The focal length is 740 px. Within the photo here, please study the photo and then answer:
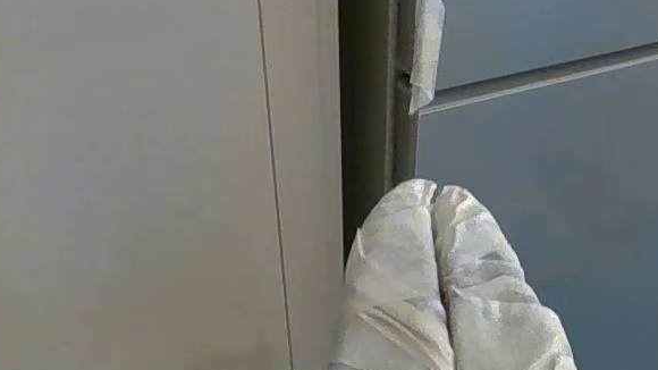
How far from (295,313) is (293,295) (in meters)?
0.032

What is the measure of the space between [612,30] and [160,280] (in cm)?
52.2

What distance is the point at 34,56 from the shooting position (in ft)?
2.053

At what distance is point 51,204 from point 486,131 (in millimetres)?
409

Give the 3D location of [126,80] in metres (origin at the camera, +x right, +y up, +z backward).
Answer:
(-0.179, 0.091, -0.666)

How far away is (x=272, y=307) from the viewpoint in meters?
0.888

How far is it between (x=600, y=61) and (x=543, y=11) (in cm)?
8.8

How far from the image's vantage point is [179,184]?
2.437ft

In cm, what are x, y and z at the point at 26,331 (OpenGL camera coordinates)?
(-31.7, -15.4, -76.8)

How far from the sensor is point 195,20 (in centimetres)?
66.2

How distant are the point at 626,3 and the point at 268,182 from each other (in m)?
0.390

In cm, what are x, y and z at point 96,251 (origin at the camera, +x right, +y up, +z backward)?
(-23.6, -6.8, -74.9)

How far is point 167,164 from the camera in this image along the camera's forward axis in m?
0.728

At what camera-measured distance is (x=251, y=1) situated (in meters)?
0.671

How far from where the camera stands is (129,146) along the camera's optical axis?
701 mm

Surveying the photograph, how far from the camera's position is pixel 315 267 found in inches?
34.63

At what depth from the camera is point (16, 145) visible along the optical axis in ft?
2.170
